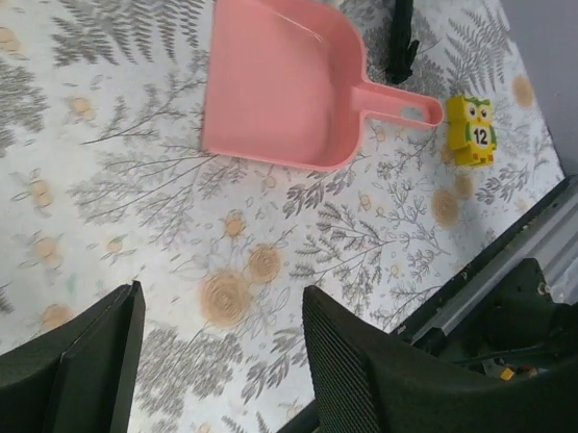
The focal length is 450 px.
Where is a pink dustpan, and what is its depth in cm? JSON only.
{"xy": [294, 96], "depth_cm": 37.0}
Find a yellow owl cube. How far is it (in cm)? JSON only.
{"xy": [469, 109], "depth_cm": 45.1}
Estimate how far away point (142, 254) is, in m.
0.30
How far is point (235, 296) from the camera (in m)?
0.33
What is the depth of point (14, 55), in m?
0.27
